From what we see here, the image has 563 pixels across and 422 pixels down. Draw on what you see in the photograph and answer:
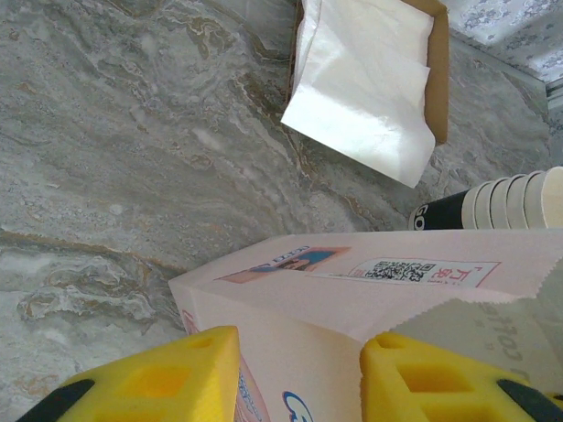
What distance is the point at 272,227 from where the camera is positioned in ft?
1.309

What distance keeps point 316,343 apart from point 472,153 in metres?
0.572

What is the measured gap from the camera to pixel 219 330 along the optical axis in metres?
0.085

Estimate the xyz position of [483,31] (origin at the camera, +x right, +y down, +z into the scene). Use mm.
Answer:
(350, -311, 607)

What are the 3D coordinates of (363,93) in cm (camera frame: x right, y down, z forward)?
(9.6, -13.6, 41.4)

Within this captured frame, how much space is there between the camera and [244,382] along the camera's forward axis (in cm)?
18.2

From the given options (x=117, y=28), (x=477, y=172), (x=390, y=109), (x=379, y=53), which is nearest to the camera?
(x=117, y=28)

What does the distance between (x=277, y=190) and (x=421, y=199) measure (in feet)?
0.746

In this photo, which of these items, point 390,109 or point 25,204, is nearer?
point 25,204

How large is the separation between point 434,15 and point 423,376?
57.9 centimetres

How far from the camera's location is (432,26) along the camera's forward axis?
0.518 metres

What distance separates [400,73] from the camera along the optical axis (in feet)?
1.594

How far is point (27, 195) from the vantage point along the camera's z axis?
30.3 cm

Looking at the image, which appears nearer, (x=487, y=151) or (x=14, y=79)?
(x=14, y=79)

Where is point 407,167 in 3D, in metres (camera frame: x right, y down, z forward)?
(0.155, -0.054, 0.438)

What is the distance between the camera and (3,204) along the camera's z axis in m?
0.295

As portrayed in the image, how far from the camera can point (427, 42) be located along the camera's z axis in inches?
20.49

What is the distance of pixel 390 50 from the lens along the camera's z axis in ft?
1.587

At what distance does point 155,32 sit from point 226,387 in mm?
386

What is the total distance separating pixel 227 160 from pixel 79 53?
169 millimetres

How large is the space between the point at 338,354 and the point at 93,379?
62mm

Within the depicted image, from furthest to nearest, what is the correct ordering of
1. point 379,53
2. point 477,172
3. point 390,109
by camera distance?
point 477,172 → point 379,53 → point 390,109

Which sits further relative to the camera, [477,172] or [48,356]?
[477,172]
